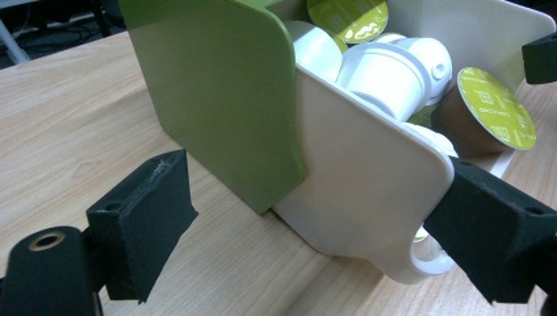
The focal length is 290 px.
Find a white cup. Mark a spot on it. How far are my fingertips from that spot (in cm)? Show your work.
Where the fingertips would meet: at (302, 177), depth ≈ 11.4 cm
White cup: at (384, 75), depth ≈ 14.5 cm
Ahead = object depth - fingertip depth = 14.5 - 11.4 = 3.1 cm
Right of the fingertips ≈ 4.4 cm
Down from the fingertips ≈ -4.9 cm
Straight-line distance = √(ahead² + right² + down²) = √(3.1² + 4.4² + (-4.9)²) = 7.3 cm
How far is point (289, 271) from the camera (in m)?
0.165
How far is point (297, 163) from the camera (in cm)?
12.3
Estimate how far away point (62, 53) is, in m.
0.317
